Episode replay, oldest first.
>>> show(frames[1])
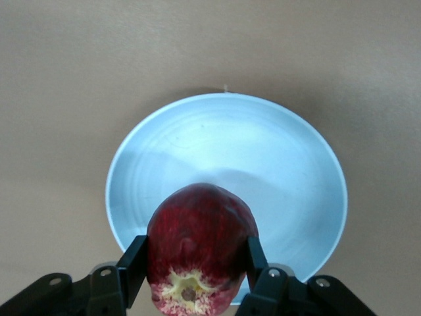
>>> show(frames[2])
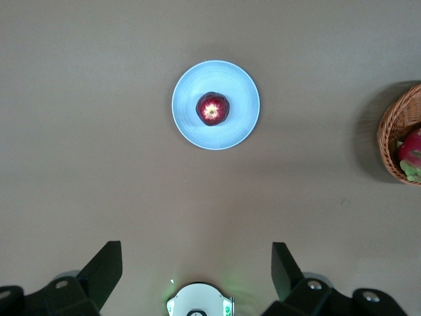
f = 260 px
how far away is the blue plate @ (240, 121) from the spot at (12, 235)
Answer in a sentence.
Measured point to point, the spot at (12, 235) and the blue plate @ (240, 121) are 68.6 cm apart.
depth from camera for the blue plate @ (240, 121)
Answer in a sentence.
The blue plate @ (240, 121) has a depth from the camera of 59.9 cm.
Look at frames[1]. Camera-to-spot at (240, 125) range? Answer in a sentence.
The spot at (240, 125) sits 20.4 cm from the camera.
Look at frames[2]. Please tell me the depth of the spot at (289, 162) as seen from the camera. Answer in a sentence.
The distance between the camera and the spot at (289, 162) comes out to 63.7 cm.
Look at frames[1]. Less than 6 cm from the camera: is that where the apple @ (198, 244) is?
Nope
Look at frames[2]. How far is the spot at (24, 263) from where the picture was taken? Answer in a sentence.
Along the camera's viewing axis, the spot at (24, 263) is 71.3 cm out.
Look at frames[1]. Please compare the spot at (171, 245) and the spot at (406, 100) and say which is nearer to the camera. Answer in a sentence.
Of the spot at (171, 245) and the spot at (406, 100), the one in front from the camera's view is the spot at (171, 245).
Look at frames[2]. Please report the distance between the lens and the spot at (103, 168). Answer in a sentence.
The spot at (103, 168) has a depth from the camera of 64.1 cm.
